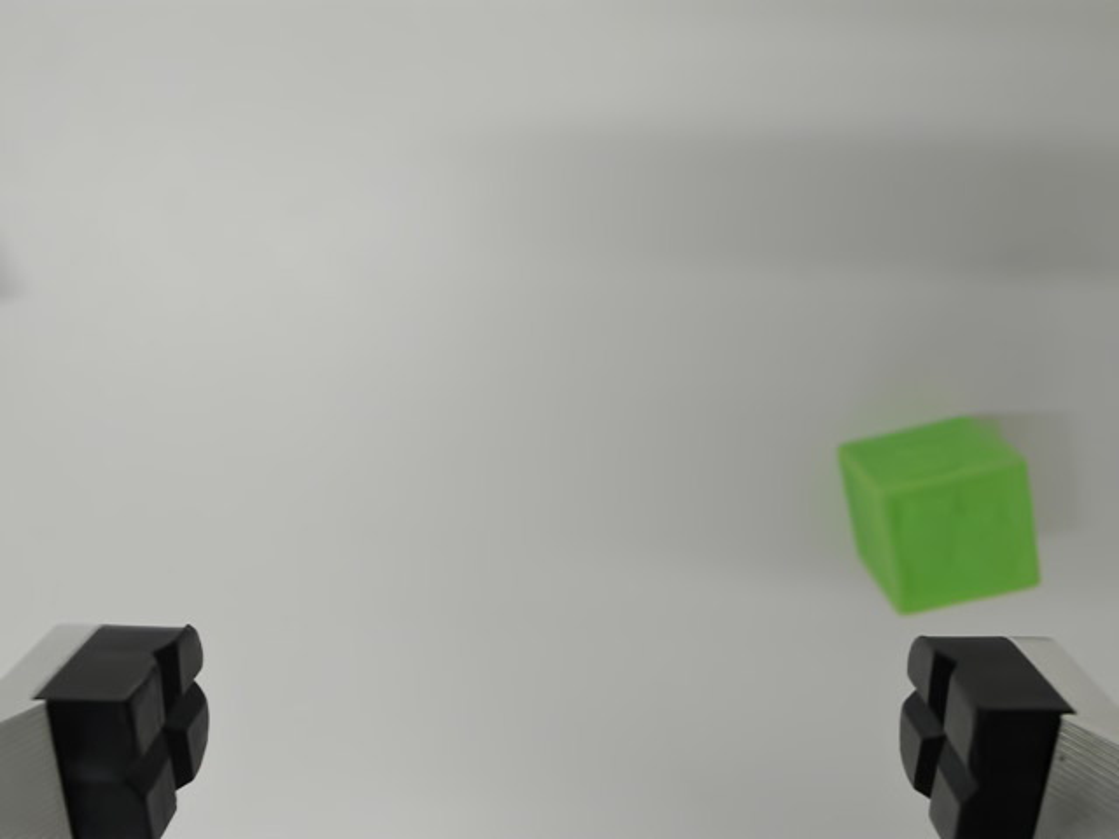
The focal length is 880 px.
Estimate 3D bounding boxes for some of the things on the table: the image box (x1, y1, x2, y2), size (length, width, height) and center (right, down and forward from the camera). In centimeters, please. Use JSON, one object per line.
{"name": "green cube", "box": [839, 418, 1039, 614], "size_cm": [5.6, 5.1, 6.1], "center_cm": [14.3, 3.4, 34.5]}

